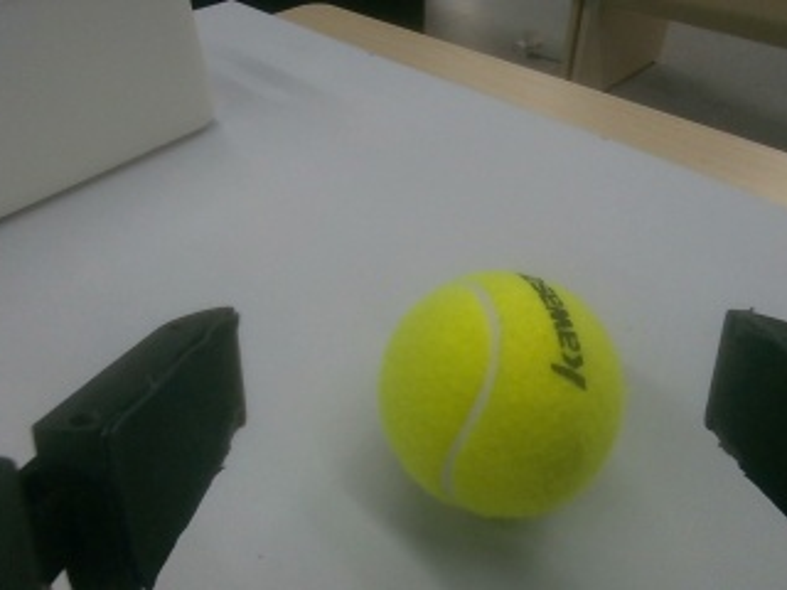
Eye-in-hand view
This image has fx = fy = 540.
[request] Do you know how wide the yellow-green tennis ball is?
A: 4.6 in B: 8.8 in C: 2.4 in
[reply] C
